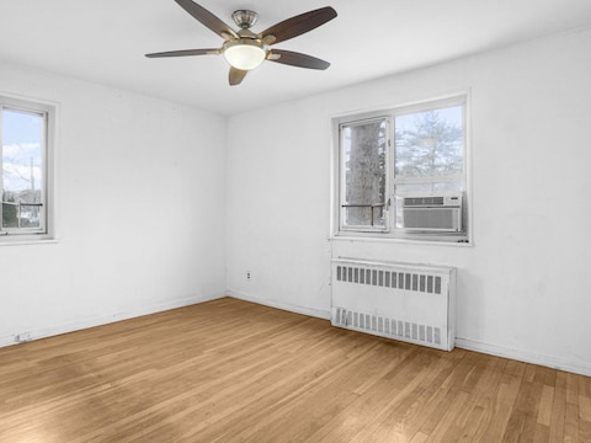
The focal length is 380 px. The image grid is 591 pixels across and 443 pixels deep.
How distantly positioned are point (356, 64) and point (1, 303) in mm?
4068

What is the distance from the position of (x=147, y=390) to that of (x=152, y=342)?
1.02 meters

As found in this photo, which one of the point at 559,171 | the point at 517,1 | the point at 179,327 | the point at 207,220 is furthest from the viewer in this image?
the point at 207,220

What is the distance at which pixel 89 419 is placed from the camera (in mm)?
2244

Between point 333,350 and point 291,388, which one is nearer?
point 291,388

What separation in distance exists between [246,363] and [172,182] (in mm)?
2693

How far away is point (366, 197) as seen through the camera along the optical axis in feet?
14.6

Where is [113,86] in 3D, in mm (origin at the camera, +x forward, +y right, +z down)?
(4181, -2073, -1536)

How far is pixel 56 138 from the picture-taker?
3764mm

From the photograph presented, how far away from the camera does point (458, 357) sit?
3492 millimetres

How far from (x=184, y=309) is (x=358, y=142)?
301 centimetres

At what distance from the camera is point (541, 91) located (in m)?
3.37

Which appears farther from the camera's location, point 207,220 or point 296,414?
point 207,220

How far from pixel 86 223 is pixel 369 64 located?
3383mm

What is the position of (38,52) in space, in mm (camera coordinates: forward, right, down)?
(3243, -2312, -1525)

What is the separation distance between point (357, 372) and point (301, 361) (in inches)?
19.1

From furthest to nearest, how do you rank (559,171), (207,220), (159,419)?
(207,220), (559,171), (159,419)

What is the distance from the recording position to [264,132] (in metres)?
5.19

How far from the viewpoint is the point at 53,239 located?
148 inches

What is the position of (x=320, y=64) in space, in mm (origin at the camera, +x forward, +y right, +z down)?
(3044, 189, -1238)

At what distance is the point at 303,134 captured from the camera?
4.82m

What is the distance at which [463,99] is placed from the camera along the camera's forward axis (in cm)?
378

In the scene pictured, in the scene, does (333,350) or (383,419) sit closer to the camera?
(383,419)
